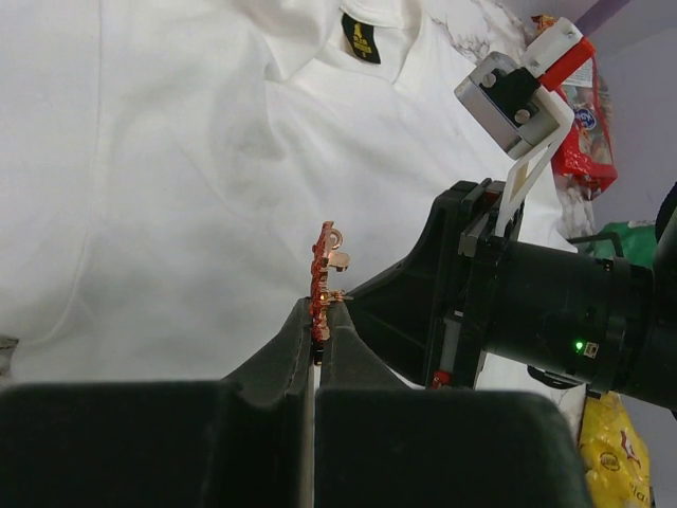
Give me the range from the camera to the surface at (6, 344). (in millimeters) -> about 158 mm
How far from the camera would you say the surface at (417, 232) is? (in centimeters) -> about 34.2 cm
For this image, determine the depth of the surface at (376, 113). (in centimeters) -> about 31.9 cm
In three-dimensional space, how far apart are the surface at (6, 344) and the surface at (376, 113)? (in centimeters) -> about 26.7 cm
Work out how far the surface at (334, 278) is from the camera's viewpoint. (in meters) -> about 0.272 m
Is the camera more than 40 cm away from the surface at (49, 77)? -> no
